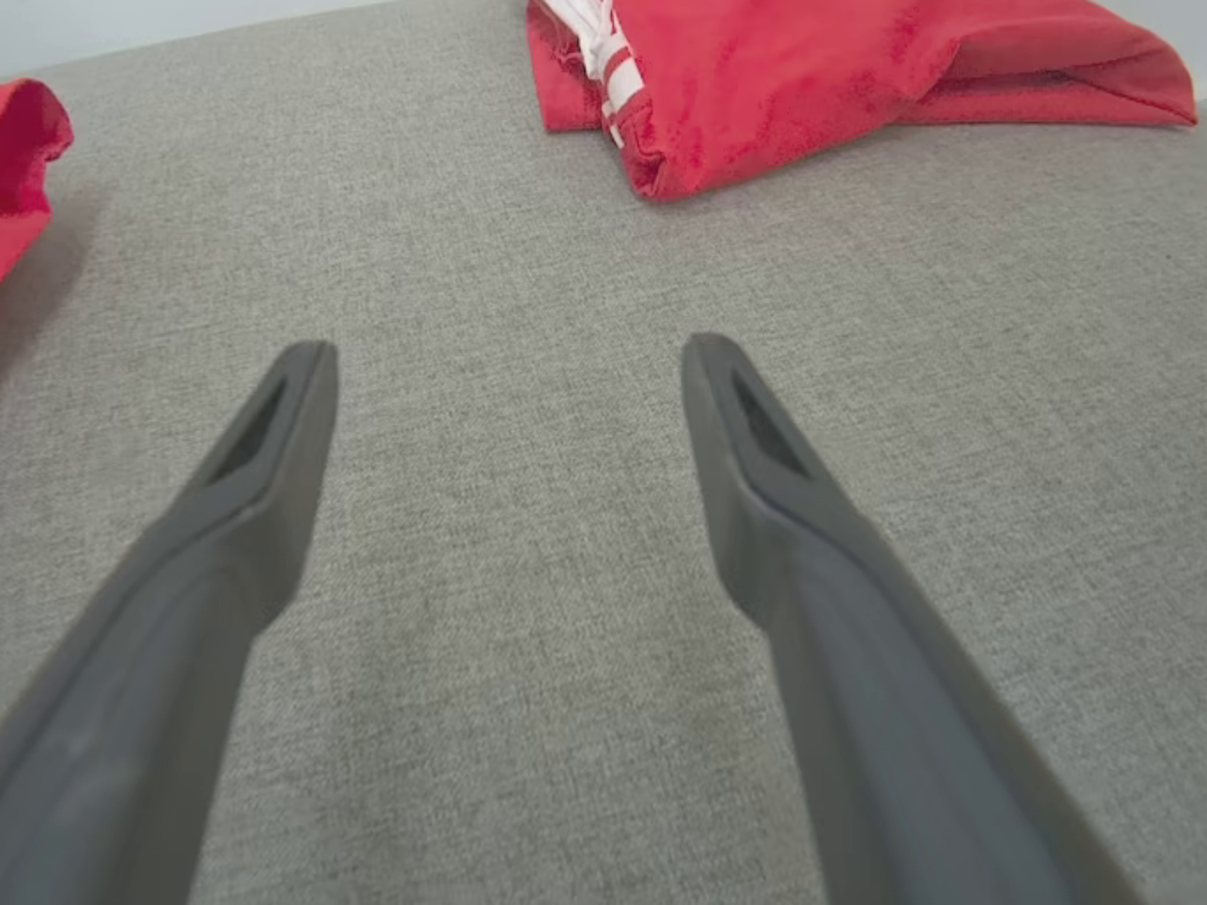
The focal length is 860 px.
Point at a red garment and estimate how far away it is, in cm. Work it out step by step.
Position in the image: (802, 25)
Edges: (529, 47), (1172, 50)
Span in pixels = √((1172 - 529)² + (50 - 47)²) = 643 px
Physical span ≈ 21.8 cm
Depth = focal length · physical span / span in pixels = 860 · 21.8 / 643 = 29.2 cm
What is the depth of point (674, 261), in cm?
23.3
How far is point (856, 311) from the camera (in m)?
0.216
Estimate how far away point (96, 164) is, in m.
0.293
